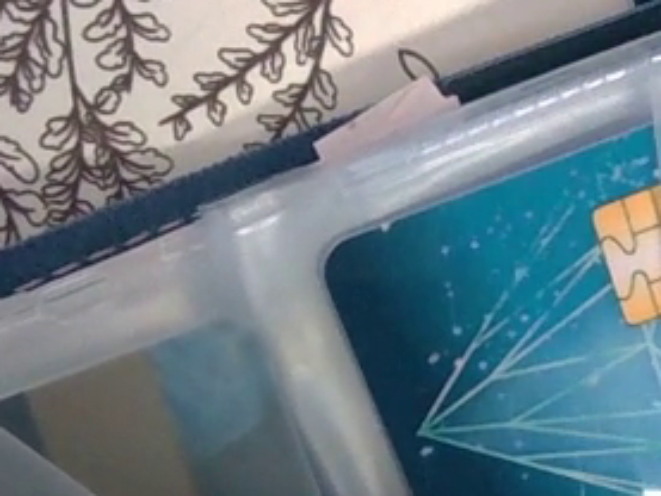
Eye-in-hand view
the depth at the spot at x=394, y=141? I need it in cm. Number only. 8.5
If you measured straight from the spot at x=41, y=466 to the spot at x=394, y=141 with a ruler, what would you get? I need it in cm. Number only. 3.8
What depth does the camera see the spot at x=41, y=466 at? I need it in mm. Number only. 85
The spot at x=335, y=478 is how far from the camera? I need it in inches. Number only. 3.4
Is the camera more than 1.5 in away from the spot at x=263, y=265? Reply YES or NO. YES
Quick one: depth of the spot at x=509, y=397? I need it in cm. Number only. 8.6
